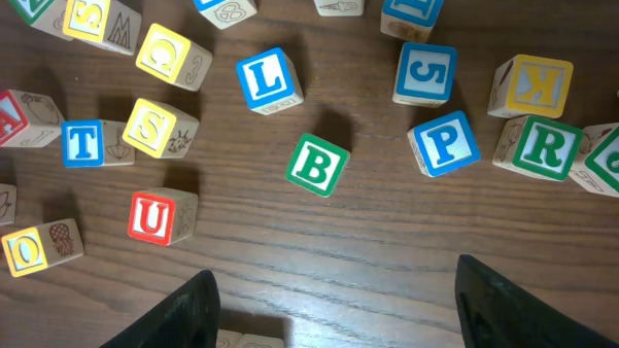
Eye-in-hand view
Relative to my fingertips, how far to the side is the yellow-faced cube at pixel x=161, y=129 (centimetres)? Just the number. Use signs: + is right. -10.5
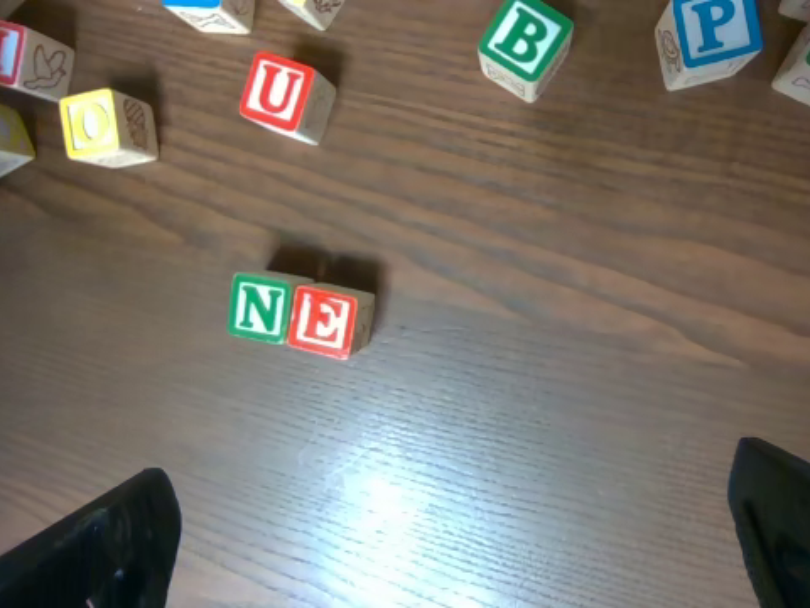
Relative to my fingertips, how far to the side is the cube at pixel x=110, y=127 (centimetres)? Just the number. Positive means right. -15.9
